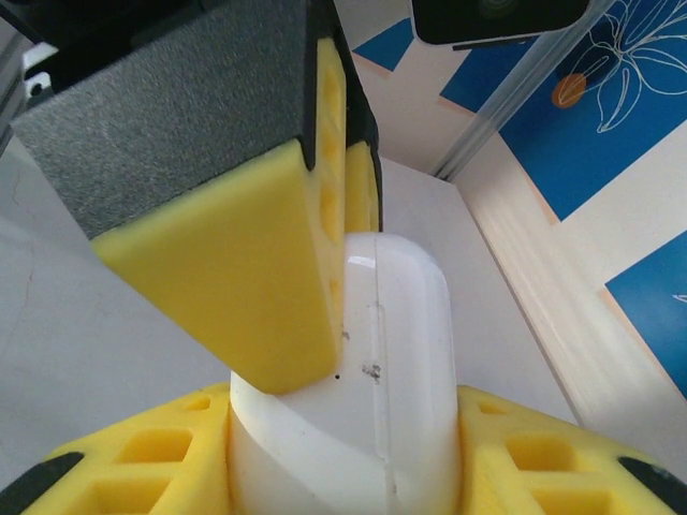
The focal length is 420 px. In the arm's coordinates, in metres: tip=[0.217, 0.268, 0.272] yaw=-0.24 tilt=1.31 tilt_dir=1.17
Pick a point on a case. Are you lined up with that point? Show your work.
Case: at (397, 355)
Spot straight below the gripper: (347, 408)
Offset right in the picture: about -0.005 m, after correcting for the viewing angle (in raw pixels, the point is right of the landing spot)
Offset up in the picture: about -0.001 m
Picture right, in the arm's axes = (cos(yaw), sin(yaw)) = (cos(-0.24), sin(-0.24)) = (0.971, -0.238)
Picture up, in the arm's axes = (-sin(yaw), cos(yaw)) = (0.238, 0.971)
Move = offset right * picture right + offset up * picture up = -0.005 * (0.971, -0.238) + (-0.001) * (0.238, 0.971) = (-0.005, 0.000) m
Goal = tip + move = (0.217, 0.268) + (-0.005, 0.000) = (0.212, 0.268) m
Length of the move = sqrt((-0.005)^2 + 0.000^2) = 0.005 m
Lined up (within 0.02 m)? 0.005 < 0.02, so yes
